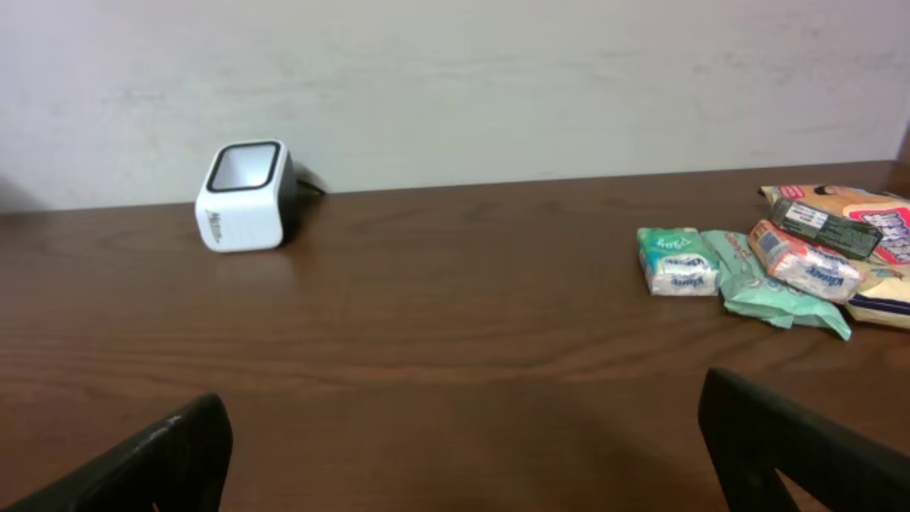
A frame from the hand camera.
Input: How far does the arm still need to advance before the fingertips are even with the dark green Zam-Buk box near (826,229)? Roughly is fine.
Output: approximately 26 cm
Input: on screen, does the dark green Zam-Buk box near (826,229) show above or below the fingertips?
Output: above
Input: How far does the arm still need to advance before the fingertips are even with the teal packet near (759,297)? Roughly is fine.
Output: approximately 23 cm
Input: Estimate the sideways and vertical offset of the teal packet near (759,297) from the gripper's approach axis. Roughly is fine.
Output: right: 23 cm, down: 10 cm
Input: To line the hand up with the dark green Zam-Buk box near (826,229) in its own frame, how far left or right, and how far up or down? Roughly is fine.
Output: right: 29 cm, down: 6 cm
